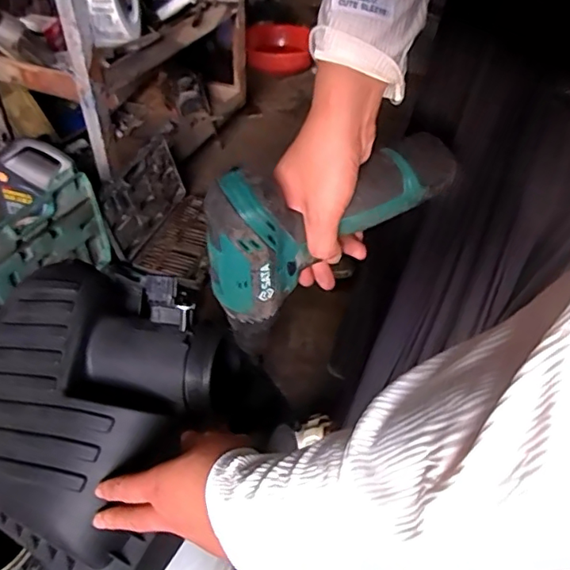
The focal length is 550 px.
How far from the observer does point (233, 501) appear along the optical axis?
0.295 meters

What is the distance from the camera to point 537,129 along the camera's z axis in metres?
0.449

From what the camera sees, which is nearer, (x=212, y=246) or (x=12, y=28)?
(x=212, y=246)

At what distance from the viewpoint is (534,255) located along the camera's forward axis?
0.521 meters

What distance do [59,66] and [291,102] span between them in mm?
1041

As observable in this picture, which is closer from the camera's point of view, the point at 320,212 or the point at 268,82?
the point at 320,212

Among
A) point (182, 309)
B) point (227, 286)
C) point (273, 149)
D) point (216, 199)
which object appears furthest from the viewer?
point (273, 149)

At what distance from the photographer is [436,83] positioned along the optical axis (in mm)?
488

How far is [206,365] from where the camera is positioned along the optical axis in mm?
445

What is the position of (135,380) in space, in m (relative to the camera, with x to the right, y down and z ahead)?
(-0.128, 0.082, 0.468)

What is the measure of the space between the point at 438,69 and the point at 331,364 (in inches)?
26.59

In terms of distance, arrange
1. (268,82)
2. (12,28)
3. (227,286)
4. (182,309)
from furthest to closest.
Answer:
(268,82) > (12,28) > (182,309) > (227,286)

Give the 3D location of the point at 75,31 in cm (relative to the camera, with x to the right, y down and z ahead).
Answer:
(-41.9, -50.8, 106.0)

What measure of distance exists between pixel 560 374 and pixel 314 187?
9.16 inches

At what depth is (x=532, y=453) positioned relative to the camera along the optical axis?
172 mm

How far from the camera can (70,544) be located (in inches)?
17.22

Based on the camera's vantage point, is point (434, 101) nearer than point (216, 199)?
No

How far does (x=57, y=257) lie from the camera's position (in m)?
1.172

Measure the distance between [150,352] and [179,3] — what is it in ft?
4.363

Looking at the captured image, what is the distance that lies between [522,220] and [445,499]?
1.225 feet

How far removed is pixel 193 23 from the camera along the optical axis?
1450 mm

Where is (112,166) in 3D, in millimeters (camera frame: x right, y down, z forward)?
(-414, -286, 1288)

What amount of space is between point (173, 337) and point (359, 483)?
0.271 meters
